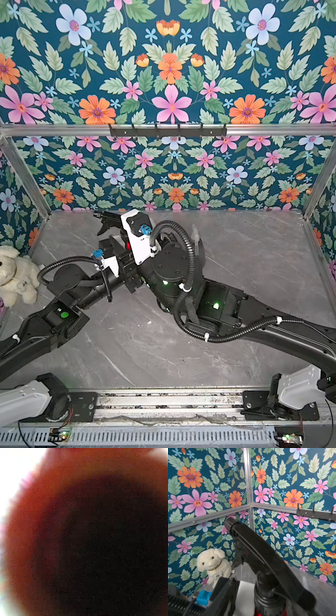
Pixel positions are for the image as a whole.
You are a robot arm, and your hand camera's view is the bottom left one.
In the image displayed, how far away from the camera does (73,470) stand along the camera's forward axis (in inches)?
1.60

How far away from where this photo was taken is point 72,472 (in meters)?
0.042

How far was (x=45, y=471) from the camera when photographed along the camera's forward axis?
1.61 inches

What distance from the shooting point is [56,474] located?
41 millimetres

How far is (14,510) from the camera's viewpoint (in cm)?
5.1

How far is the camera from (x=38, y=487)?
4.7 centimetres

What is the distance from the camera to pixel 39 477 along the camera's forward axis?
4.3 centimetres
